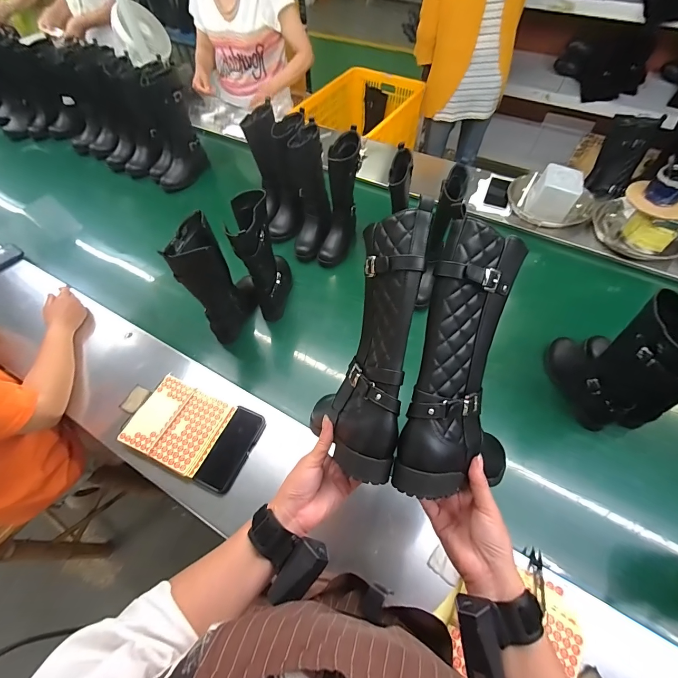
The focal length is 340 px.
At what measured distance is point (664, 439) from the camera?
2.168ft

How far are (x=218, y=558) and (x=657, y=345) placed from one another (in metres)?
0.697

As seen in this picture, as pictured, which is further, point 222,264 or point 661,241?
point 661,241

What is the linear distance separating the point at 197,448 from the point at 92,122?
57.39 inches

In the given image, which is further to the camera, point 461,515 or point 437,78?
point 437,78

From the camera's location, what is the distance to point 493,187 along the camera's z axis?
3.603 ft

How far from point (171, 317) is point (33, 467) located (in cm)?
165.1

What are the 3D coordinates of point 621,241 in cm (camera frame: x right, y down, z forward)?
(84.0, -28.9, 100.1)

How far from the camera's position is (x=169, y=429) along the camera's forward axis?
2.277 feet

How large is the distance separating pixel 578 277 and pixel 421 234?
1.016 m

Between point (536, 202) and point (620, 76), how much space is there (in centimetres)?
135.9

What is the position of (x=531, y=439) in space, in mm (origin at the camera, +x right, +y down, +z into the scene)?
(475, 248, 830)

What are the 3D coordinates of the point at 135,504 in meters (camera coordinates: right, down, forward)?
(-0.791, 0.645, 1.309)

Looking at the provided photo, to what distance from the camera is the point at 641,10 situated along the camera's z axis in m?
1.419

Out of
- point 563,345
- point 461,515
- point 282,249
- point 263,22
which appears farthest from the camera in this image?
point 263,22

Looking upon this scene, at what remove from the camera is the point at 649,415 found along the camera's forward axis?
0.661m

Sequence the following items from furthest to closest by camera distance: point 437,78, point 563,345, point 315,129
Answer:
1. point 437,78
2. point 315,129
3. point 563,345

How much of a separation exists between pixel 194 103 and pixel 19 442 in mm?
1597

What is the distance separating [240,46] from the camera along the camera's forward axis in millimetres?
1327

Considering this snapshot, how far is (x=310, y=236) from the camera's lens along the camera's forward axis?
100.6 centimetres

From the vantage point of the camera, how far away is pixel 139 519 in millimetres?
1313

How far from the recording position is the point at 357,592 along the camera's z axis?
17.98 inches

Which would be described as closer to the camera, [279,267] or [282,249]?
[279,267]
